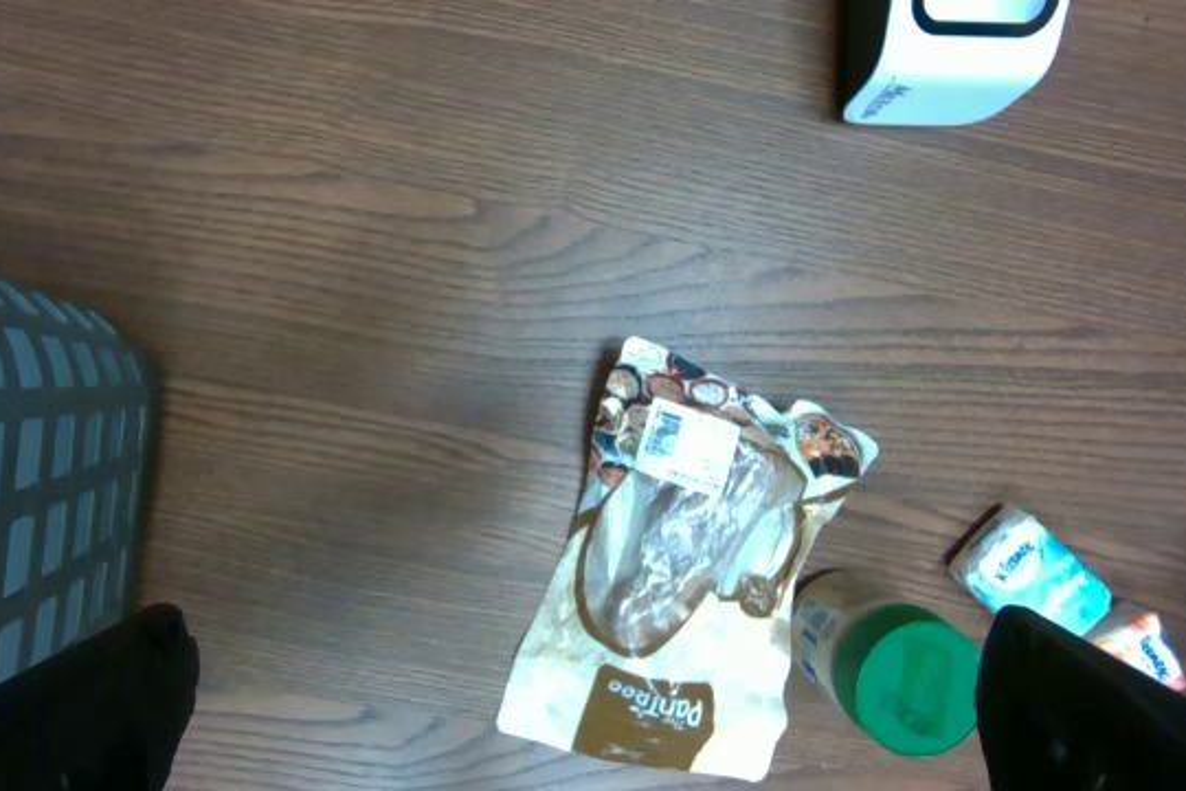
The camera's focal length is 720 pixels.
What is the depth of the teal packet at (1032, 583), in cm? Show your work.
Actual span ≈ 7.6 cm
Edge pixels: (976, 532), (1085, 630)
Span in the image = sqrt((1085 - 976)^2 + (630 - 532)^2) = 147 px
Depth = focal length * actual span / span in the image = 720 * 7.6 / 147 = 37.2 cm
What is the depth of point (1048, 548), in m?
0.390
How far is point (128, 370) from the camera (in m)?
0.331
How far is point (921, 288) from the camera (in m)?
0.408
